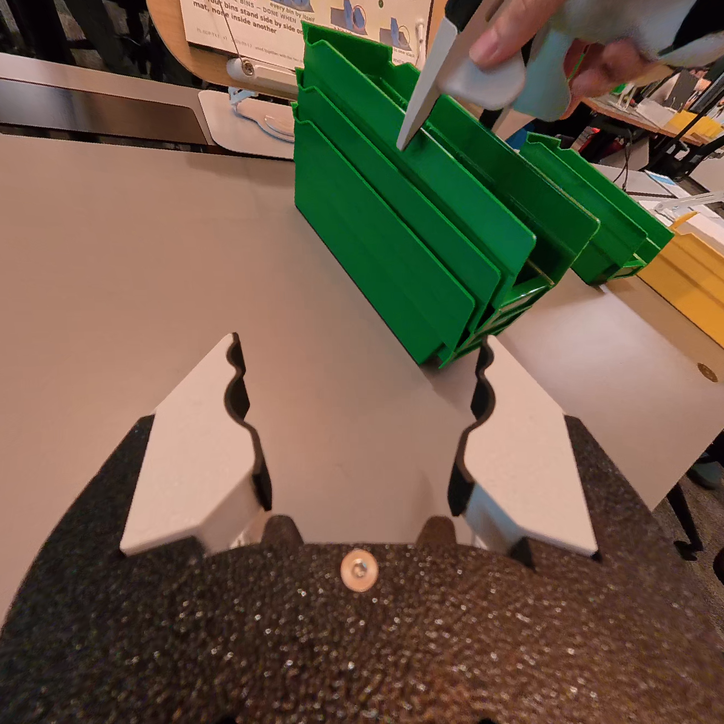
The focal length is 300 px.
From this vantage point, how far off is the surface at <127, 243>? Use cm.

27.6 centimetres

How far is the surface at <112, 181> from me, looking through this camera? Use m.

0.310 metres

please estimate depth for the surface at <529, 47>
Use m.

0.214 metres

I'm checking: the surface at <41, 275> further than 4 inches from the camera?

yes

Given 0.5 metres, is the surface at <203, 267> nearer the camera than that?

yes

